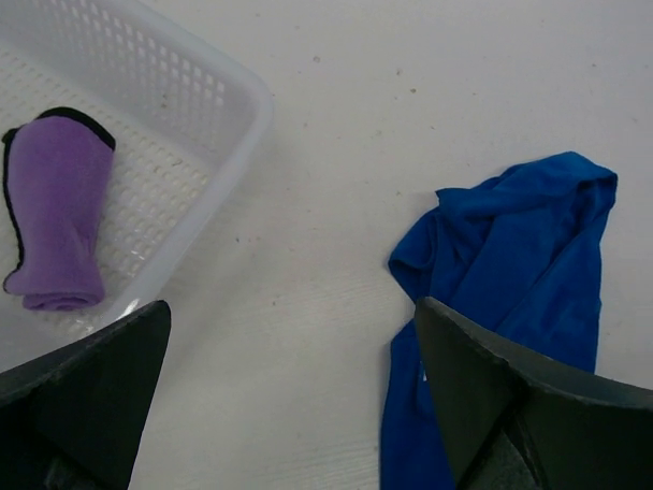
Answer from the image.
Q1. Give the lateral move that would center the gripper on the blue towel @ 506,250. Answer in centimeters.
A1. right: 17.5

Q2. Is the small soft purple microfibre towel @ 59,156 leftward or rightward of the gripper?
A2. left

